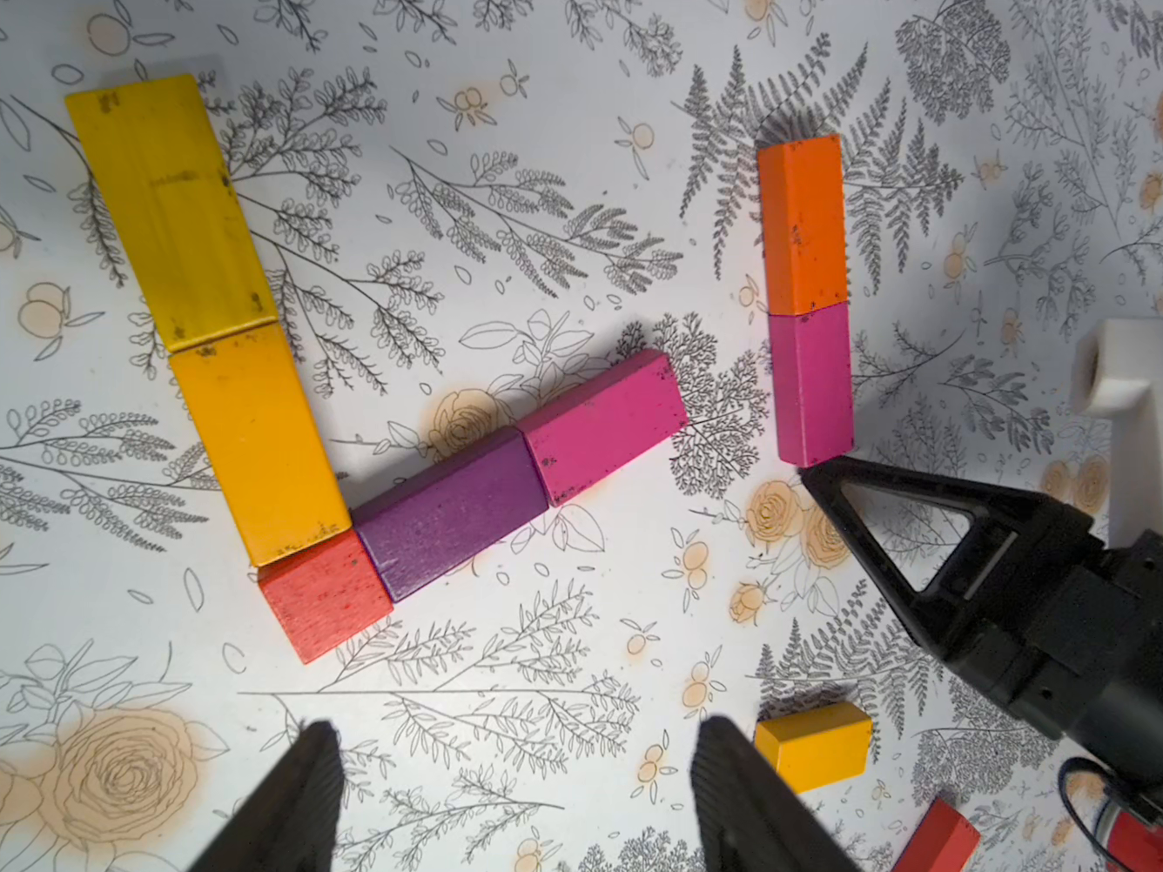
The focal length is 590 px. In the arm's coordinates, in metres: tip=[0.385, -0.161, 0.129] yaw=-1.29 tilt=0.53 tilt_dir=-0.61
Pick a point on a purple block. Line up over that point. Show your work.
Purple block: pixel (435, 519)
Going straight down, the gripper lands at: (383, 544)
Gap right in the picture ~ 0.017 m
Gap up in the picture ~ 0.005 m
Picture right, in the arm's axes = (cos(yaw), sin(yaw)) = (cos(-1.29), sin(-1.29)) = (0.277, -0.961)
Picture up, in the arm's axes = (-sin(yaw), cos(yaw)) = (0.961, 0.277)
Move = gap right * picture right + gap up * picture up = 0.017 * (0.277, -0.961) + 0.005 * (0.961, 0.277) = (0.010, -0.015) m
Target = tip + move = (0.385, -0.161) + (0.010, -0.015) = (0.395, -0.176) m
Distance to move = sqrt(0.010**2 + (-0.015)**2) = 0.018 m
Lined up before the move (within 0.02 m)? 0.018 < 0.02, so yes
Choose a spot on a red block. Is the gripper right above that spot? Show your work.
Red block: pixel (940, 848)
Going straight down, the gripper lands at: (383, 544)
Gap right in the picture ~ 0.309 m
Gap up in the picture ~ -0.215 m
Picture right, in the arm's axes = (cos(yaw), sin(yaw)) = (cos(-1.29), sin(-1.29)) = (0.277, -0.961)
Picture up, in the arm's axes = (-sin(yaw), cos(yaw)) = (0.961, 0.277)
Move = gap right * picture right + gap up * picture up = 0.309 * (0.277, -0.961) + (-0.215) * (0.961, 0.277) = (-0.121, -0.357) m
Target = tip + move = (0.385, -0.161) + (-0.121, -0.357) = (0.264, -0.518) m
Distance to move = sqrt((-0.121)**2 + (-0.357)**2) = 0.377 m
Lined up (within 0.02 m)? 0.377 >= 0.02, so no
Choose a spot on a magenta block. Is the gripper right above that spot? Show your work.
Magenta block: pixel (807, 338)
Going straight down, the gripper lands at: (383, 544)
Gap right in the picture ~ 0.169 m
Gap up in the picture ~ 0.058 m
Picture right, in the arm's axes = (cos(yaw), sin(yaw)) = (cos(-1.29), sin(-1.29)) = (0.277, -0.961)
Picture up, in the arm's axes = (-sin(yaw), cos(yaw)) = (0.961, 0.277)
Move = gap right * picture right + gap up * picture up = 0.169 * (0.277, -0.961) + 0.058 * (0.961, 0.277) = (0.103, -0.146) m
Target = tip + move = (0.385, -0.161) + (0.103, -0.146) = (0.488, -0.307) m
Distance to move = sqrt(0.103**2 + (-0.146)**2) = 0.179 m
Lined up (within 0.02 m)? 0.179 >= 0.02, so no
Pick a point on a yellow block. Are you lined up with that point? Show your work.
Yellow block: pixel (145, 127)
Going straight down, the gripper lands at: (383, 544)
Gap right in the picture ~ -0.054 m
Gap up in the picture ~ 0.108 m
Picture right, in the arm's axes = (cos(yaw), sin(yaw)) = (cos(-1.29), sin(-1.29)) = (0.277, -0.961)
Picture up, in the arm's axes = (-sin(yaw), cos(yaw)) = (0.961, 0.277)
Move = gap right * picture right + gap up * picture up = -0.054 * (0.277, -0.961) + 0.108 * (0.961, 0.277) = (0.089, 0.082) m
Target = tip + move = (0.385, -0.161) + (0.089, 0.082) = (0.474, -0.079) m
Distance to move = sqrt(0.089**2 + 0.082**2) = 0.121 m
Lined up (within 0.02 m)? 0.121 >= 0.02, so no
